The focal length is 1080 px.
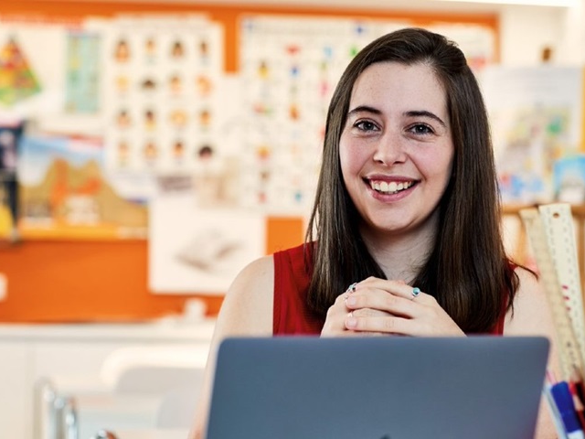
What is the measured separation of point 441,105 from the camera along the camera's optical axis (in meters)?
1.81

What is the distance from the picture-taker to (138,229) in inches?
214

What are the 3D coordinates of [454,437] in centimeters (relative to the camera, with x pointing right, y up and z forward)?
(16, -22, 110)

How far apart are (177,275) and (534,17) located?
2257 mm

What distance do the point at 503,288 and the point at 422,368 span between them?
84cm

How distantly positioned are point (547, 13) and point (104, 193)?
244cm

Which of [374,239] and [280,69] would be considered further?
[280,69]

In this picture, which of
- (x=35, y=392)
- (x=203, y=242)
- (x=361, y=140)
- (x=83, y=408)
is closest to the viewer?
(x=361, y=140)

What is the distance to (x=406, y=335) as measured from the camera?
143 centimetres

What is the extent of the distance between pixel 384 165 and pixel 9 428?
3.55m

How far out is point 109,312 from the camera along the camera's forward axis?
5.41m

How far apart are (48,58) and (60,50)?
7cm

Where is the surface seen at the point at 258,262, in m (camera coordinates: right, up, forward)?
(-0.06, -0.08, 1.92)

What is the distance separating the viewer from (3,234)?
17.6 ft

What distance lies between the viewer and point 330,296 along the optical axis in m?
1.86

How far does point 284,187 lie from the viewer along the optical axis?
18.4ft

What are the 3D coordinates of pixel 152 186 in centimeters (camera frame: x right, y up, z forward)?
(-71, 17, 549)

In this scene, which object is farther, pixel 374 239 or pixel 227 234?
pixel 227 234

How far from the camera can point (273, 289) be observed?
1.89 metres

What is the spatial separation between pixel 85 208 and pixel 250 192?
2.77 ft

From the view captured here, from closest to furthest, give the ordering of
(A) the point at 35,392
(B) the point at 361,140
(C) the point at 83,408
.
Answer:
(B) the point at 361,140 < (C) the point at 83,408 < (A) the point at 35,392

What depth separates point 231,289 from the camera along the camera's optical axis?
188 cm

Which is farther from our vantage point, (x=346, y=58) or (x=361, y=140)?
(x=346, y=58)
